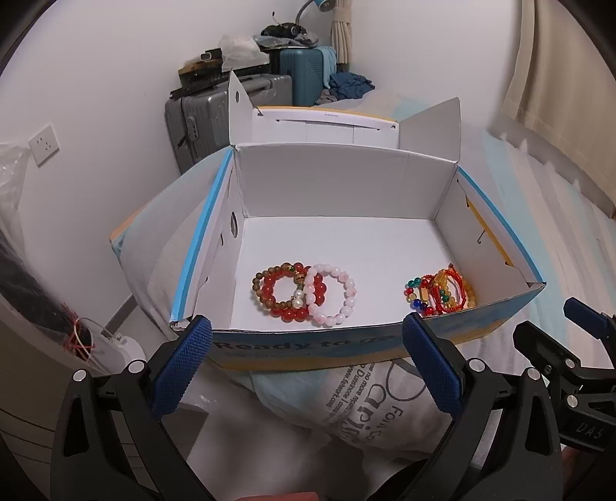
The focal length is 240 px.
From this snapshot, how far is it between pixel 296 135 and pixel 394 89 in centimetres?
94.0

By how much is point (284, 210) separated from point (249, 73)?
0.708 metres

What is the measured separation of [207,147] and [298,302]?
619 millimetres

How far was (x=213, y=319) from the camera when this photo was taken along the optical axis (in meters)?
0.189

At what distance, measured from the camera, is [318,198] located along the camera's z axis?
337 millimetres

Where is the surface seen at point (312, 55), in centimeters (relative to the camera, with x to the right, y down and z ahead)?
(2.9, -84.6, 75.0)

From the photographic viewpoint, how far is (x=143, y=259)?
0.324m

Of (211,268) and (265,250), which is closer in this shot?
(211,268)

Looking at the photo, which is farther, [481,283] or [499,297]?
[481,283]

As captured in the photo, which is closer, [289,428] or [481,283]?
[481,283]

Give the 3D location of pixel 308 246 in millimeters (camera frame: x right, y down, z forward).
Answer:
(3, -9, 320)

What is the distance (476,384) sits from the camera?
0.053 m

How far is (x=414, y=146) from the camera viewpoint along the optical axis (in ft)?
1.392

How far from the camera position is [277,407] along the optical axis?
242 millimetres

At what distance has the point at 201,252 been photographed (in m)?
0.167

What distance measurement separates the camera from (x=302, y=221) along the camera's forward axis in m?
0.353

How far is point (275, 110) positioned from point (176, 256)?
0.367 meters

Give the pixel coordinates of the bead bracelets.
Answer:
[304,294]
